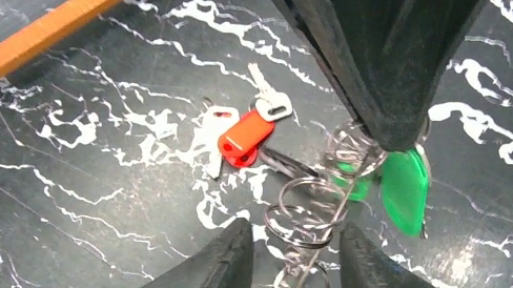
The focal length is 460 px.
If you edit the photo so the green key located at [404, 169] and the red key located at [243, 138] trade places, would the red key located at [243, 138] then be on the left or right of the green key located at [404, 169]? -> right
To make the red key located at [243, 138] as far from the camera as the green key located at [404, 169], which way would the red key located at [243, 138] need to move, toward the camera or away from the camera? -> toward the camera
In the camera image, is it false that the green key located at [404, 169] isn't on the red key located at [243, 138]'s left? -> no
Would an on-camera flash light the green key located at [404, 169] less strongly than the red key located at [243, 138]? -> no
